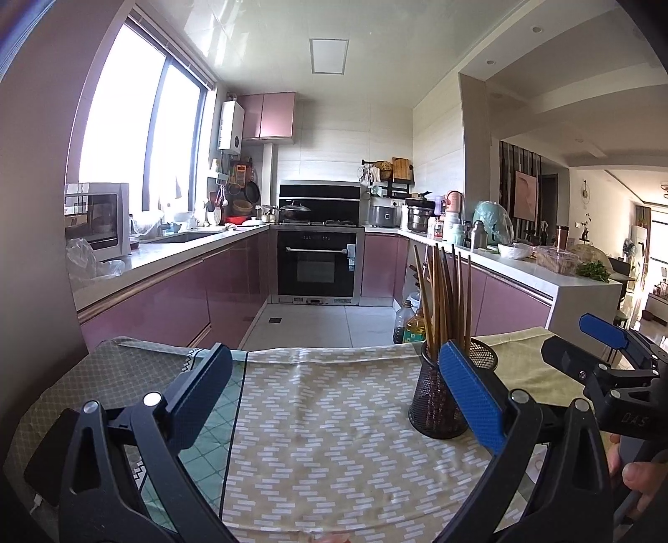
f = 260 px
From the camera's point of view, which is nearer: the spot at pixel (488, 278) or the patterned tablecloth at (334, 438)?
The patterned tablecloth at (334, 438).

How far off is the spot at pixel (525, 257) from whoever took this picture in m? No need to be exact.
0.98m.

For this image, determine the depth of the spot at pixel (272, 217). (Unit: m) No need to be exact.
2.59m.

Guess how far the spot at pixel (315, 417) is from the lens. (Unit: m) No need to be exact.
0.26m.

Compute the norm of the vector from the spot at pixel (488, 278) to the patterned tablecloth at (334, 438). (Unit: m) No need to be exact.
1.00m.

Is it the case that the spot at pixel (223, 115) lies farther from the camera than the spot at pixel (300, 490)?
Yep.

